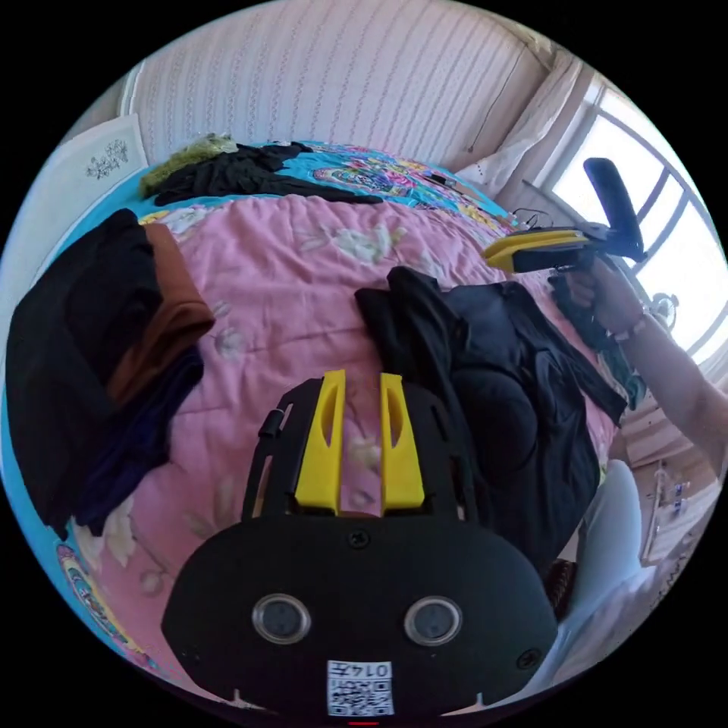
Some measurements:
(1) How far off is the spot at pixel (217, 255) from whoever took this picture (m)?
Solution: 0.26
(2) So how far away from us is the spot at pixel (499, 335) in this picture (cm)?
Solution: 34
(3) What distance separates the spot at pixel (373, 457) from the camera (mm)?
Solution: 197
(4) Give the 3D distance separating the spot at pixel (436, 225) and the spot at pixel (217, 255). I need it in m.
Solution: 0.56
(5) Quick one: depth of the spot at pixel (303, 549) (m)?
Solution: 0.04
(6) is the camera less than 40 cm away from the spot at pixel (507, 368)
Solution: Yep.
